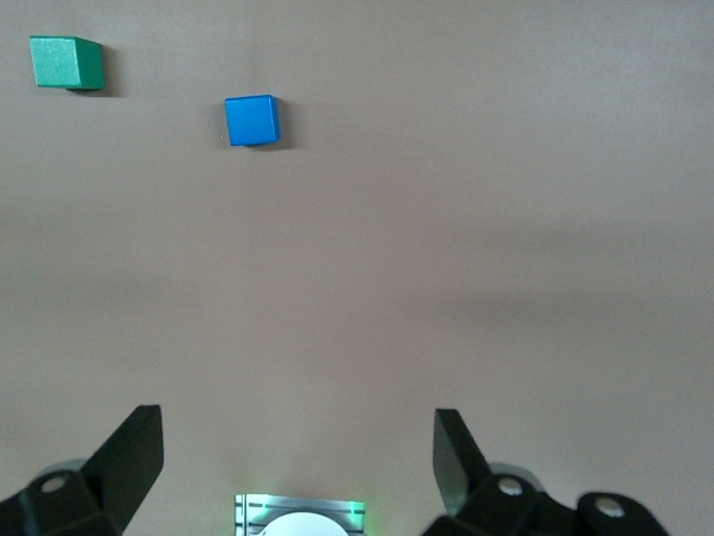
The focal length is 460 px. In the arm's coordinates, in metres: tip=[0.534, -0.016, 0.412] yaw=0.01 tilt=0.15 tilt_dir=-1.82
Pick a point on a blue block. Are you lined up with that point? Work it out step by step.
Blue block: at (252, 120)
Spot straight below the gripper: (334, 212)
Gap right in the picture ≈ -0.084 m
Gap up in the picture ≈ 0.109 m
Picture right, in the arm's axes = (cos(yaw), sin(yaw)) = (cos(0.01), sin(0.01)) = (1.000, 0.010)
Picture up, in the arm's axes = (-sin(yaw), cos(yaw)) = (-0.010, 1.000)
Move = gap right × picture right + gap up × picture up = -0.084 × (1.000, 0.010) + 0.109 × (-0.010, 1.000) = (-0.085, 0.108) m
Goal = tip + move = (0.534, -0.016) + (-0.085, 0.108) = (0.449, 0.092) m
Distance to move = √((-0.085)² + 0.108²) = 0.137 m
Lined up (within 0.02 m)? 0.137 ≥ 0.02, so no
